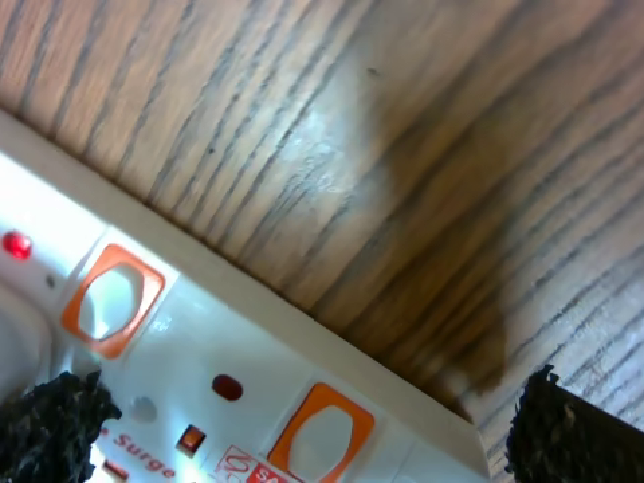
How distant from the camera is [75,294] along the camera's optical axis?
9.0cm

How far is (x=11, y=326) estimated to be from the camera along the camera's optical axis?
3.00 inches

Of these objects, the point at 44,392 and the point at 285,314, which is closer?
the point at 44,392

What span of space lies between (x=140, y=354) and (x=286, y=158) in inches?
2.12

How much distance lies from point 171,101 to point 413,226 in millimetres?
64

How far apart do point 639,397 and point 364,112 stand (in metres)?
0.093

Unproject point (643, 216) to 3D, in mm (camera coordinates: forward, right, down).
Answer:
(92, 67, -5)

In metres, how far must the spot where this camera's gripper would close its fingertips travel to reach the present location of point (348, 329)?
0.022

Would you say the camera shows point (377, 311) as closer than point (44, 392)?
No

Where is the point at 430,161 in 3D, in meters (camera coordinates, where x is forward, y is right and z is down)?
(0.096, 0.024, -0.017)

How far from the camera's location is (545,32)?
0.281 feet

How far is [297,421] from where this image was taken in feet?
0.304

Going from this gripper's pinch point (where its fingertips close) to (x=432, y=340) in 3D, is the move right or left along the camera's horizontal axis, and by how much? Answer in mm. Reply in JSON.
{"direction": "right", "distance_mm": 30}

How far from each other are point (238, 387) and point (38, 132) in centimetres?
8.2

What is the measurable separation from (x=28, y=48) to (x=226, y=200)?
61 mm

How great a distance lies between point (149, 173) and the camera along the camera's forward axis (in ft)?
0.351

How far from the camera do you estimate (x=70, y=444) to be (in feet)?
0.271

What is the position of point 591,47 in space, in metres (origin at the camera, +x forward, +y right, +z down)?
(0.085, 0.052, -0.038)

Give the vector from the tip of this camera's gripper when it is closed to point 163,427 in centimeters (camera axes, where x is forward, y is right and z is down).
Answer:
(0.0, -3.2, 0.7)

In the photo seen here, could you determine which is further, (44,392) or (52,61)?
(52,61)

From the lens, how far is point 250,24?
0.307ft

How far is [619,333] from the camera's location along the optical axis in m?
0.100

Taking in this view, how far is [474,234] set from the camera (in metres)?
0.099

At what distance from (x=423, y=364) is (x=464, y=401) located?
1.5 cm
